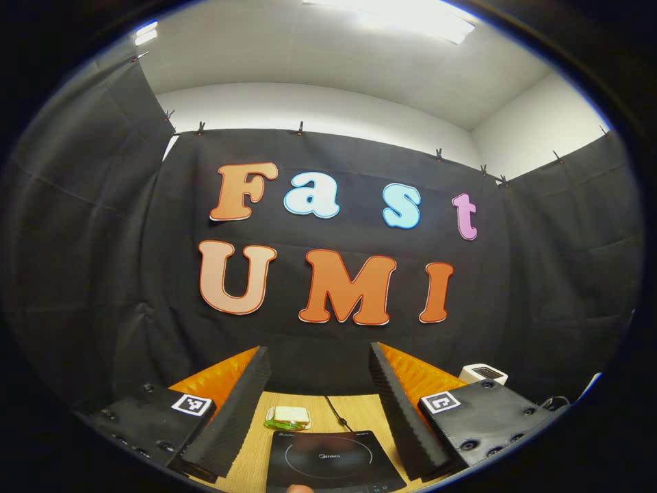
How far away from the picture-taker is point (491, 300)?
0.877m

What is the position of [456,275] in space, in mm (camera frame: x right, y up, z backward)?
(585, -146, -870)

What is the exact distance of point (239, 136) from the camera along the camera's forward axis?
2.980ft

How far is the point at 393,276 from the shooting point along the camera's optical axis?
82.1cm

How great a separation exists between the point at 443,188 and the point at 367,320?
0.826 m

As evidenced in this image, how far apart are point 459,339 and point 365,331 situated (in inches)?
19.71

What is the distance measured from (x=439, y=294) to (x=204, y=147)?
4.415ft

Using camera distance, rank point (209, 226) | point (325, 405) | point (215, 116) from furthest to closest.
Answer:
1. point (215, 116)
2. point (209, 226)
3. point (325, 405)

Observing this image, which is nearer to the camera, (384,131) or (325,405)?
(325,405)

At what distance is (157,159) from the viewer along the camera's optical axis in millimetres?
722

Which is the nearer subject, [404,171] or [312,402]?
[312,402]

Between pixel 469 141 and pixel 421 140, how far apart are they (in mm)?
968

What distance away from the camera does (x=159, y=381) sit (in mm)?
497

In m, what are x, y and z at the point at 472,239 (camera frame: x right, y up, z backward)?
(0.732, 0.040, -0.937)

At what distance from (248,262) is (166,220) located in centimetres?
42.7

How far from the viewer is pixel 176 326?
66.5 centimetres

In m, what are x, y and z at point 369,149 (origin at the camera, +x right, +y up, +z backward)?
(0.214, 0.548, -0.984)

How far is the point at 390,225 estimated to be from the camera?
0.878 metres

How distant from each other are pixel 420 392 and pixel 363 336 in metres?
0.737

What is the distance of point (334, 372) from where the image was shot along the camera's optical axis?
0.714 meters

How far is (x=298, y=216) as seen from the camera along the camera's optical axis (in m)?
0.828

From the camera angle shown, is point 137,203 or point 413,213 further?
point 413,213

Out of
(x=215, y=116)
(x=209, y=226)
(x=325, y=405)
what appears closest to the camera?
(x=325, y=405)
